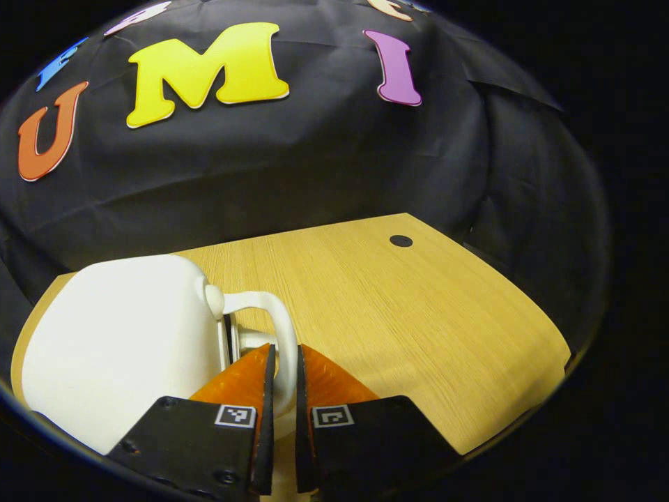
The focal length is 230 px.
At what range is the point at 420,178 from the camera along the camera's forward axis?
0.571m

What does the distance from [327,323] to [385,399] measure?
0.210 metres

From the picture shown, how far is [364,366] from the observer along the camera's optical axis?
0.711 ft

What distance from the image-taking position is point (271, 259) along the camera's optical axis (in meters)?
0.398

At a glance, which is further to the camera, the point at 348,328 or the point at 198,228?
the point at 198,228

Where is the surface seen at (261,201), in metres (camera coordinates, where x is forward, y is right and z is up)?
(0.431, -0.148, 0.119)

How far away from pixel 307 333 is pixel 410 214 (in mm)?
514

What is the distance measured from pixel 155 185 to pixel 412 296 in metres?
0.519

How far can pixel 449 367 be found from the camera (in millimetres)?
212

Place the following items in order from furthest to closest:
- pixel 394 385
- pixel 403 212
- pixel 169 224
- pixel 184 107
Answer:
pixel 403 212 > pixel 169 224 > pixel 184 107 > pixel 394 385

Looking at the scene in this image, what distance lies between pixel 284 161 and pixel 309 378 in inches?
16.62

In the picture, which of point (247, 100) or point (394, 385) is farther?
point (247, 100)

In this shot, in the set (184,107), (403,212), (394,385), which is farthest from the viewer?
(403,212)

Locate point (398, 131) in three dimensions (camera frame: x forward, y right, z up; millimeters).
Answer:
(469, 180, 338)

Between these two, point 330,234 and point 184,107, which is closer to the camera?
point 184,107

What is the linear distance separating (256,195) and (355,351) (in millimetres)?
370

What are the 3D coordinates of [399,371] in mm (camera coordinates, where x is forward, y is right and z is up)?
(210, 82, -153)

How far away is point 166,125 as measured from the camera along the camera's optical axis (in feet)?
0.844

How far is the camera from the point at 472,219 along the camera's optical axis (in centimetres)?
71.4

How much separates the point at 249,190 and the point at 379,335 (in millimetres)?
376

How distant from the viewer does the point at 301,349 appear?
12.7 centimetres

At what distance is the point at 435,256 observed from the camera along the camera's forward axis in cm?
42.3

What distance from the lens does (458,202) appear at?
66.5 centimetres
